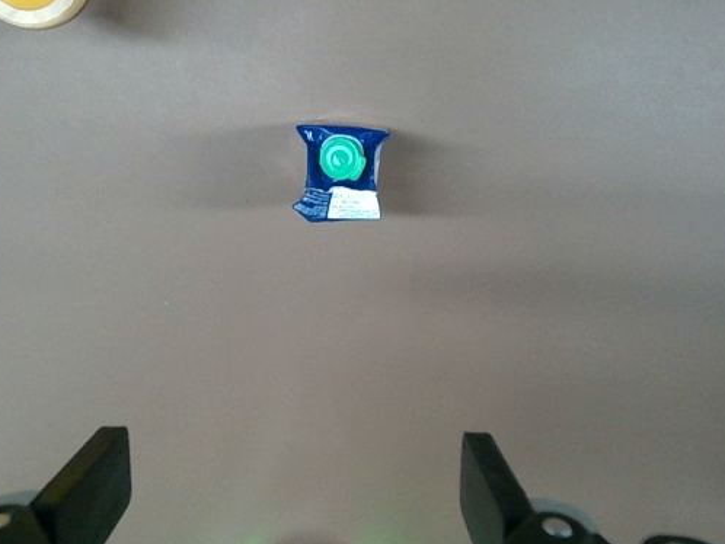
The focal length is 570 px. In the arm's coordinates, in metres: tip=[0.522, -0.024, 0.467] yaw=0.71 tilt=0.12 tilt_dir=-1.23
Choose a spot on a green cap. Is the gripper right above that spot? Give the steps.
Green cap: pixel (342, 157)
Spot straight below the gripper: (340, 222)
Offset right in the image ~ 0.008 m
Offset up in the image ~ 0.078 m
Image right, in the arm's axes = (cos(yaw), sin(yaw)) = (cos(0.71), sin(0.71)) = (0.758, 0.652)
Image up, in the arm's axes = (-sin(yaw), cos(yaw)) = (-0.652, 0.758)
Move = offset right * image right + offset up * image up = 0.008 * (0.758, 0.652) + 0.078 * (-0.652, 0.758) = (-0.045, 0.064) m
Target = tip + move = (0.522, -0.024) + (-0.045, 0.064) = (0.477, 0.040) m
Distance to move = sqrt((-0.045)**2 + 0.064**2) = 0.078 m
Lined up (within 0.02 m)? 0.078 >= 0.02, so no
